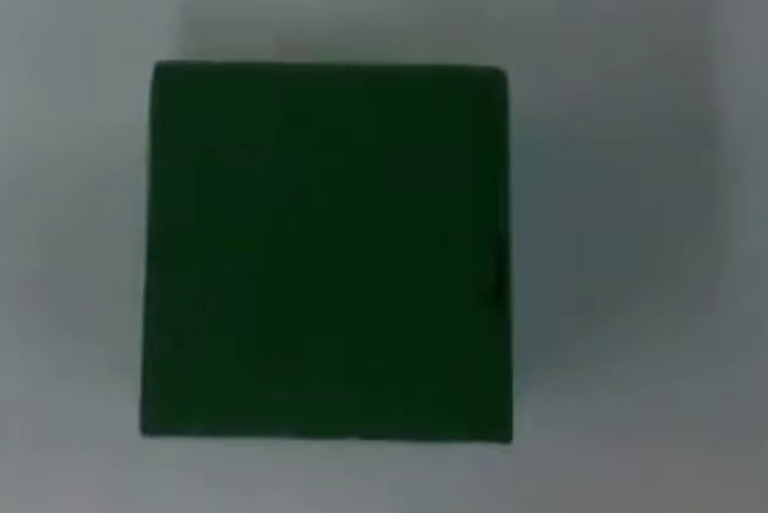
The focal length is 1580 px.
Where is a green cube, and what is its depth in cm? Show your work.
Position in the image: (324, 300)
Edges: (326, 436), (332, 66)
Size in pixels = sqrt((332 - 326)^2 + (436 - 66)^2) = 370 px
Actual size ≈ 5.0 cm
Depth = focal length * actual size / size in pixels = 1580 * 5.0 / 370 = 21.4 cm
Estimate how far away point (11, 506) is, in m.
0.26
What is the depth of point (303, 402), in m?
0.21
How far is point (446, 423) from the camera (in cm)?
20.8
